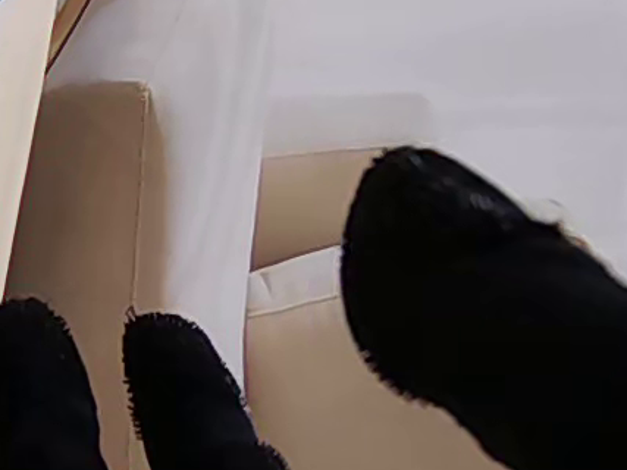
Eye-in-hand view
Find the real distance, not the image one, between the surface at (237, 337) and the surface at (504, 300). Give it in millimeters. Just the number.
489
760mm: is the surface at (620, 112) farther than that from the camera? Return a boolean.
False
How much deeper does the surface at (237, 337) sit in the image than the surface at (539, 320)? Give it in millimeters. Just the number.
482
